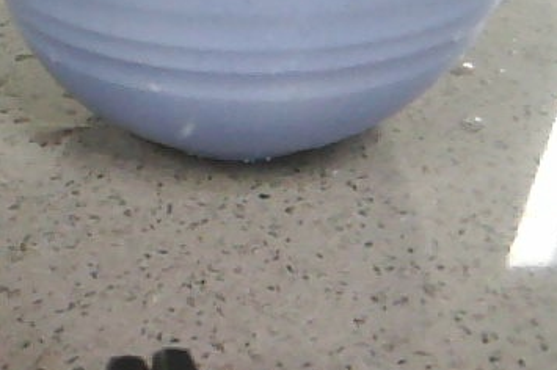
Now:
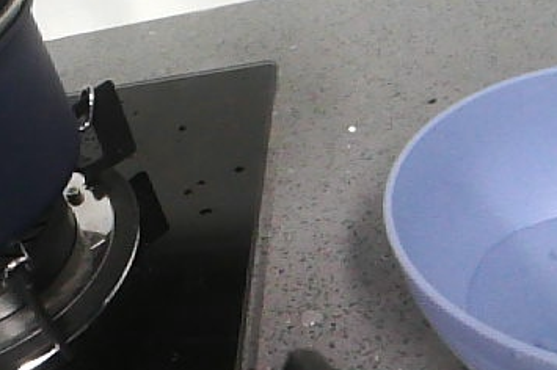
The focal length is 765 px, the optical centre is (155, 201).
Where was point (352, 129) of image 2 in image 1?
out of view
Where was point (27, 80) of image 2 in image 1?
out of view
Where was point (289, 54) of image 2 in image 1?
out of view
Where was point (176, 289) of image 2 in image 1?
out of view
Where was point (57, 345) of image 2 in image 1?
out of view
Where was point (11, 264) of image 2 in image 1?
out of view
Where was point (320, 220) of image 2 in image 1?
out of view
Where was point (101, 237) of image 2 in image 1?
out of view
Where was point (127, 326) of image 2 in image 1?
out of view
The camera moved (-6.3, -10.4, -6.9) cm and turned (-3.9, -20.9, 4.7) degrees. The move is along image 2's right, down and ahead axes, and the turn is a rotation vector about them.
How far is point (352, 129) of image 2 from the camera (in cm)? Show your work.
Match in image 1: out of view, so can't triangulate
Depth ≈ 43.6 cm
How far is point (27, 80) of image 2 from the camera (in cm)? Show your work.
Match in image 1: out of view, so can't triangulate
Depth ≈ 30.7 cm
